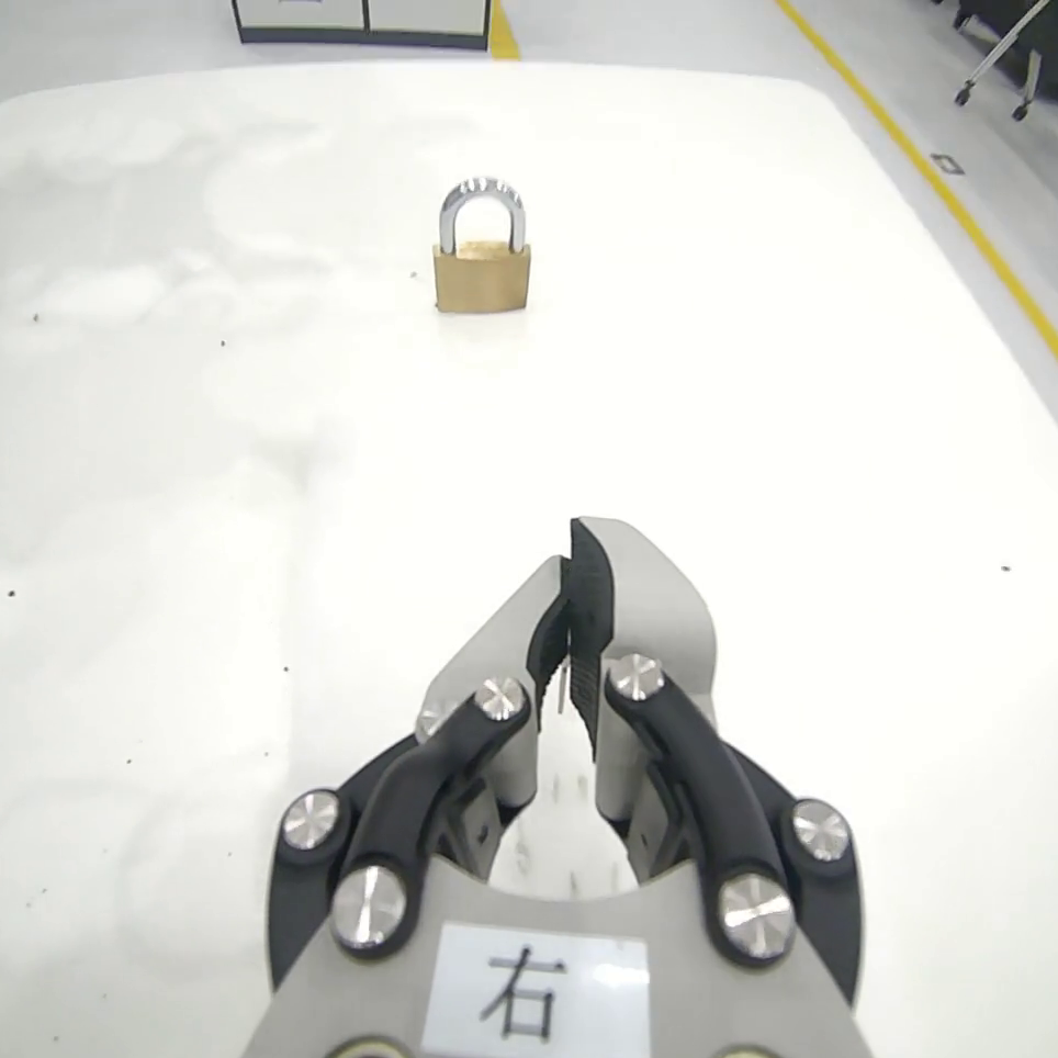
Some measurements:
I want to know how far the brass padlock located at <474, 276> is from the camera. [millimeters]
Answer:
The depth is 245 mm.
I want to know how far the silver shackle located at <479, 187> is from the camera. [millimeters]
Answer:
The depth is 216 mm.
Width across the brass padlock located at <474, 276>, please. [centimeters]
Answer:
Looks like 4.2 cm.
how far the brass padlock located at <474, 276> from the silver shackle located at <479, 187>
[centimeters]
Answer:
They're about 3.7 cm apart.
